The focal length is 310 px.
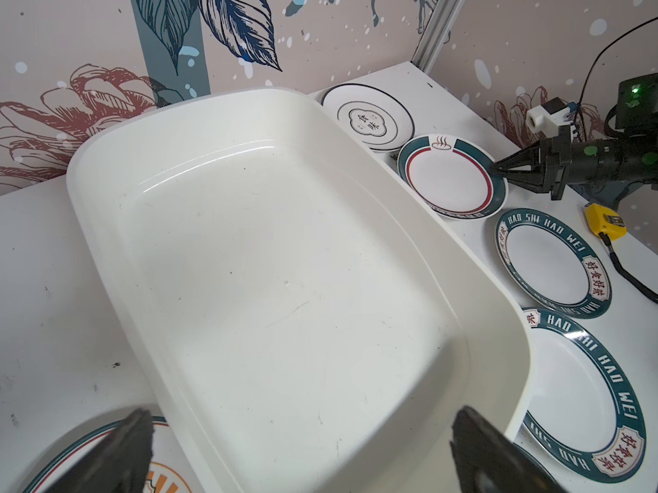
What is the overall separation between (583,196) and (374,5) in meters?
0.563

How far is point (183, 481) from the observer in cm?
25.8

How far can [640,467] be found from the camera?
1.206ft

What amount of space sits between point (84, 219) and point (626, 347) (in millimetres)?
691

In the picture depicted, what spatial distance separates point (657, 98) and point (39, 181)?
0.800 m

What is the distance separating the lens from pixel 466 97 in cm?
78.3

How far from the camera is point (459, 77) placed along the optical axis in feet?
2.539

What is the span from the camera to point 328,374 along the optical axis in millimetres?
337

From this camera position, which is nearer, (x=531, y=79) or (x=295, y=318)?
(x=295, y=318)

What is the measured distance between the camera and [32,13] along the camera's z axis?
0.281 m

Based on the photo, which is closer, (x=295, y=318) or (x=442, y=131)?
(x=295, y=318)

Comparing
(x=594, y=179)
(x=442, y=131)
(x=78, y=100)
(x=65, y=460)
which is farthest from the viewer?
(x=442, y=131)

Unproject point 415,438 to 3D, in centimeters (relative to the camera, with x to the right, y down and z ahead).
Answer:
(8.5, 18.2, 32.5)

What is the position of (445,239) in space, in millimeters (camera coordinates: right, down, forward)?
(132, -8, 373)

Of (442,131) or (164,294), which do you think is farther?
(442,131)

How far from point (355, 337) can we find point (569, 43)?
2.131 feet

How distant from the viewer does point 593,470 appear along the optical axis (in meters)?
0.358

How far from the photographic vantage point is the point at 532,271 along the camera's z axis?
0.505 metres

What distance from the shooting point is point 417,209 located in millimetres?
385

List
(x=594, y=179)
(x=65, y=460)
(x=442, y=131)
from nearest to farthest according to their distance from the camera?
(x=65, y=460), (x=594, y=179), (x=442, y=131)

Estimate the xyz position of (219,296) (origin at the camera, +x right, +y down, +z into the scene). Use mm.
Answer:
(-125, 53, 344)

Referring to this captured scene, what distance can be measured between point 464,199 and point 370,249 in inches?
8.42

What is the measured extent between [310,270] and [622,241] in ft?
1.912
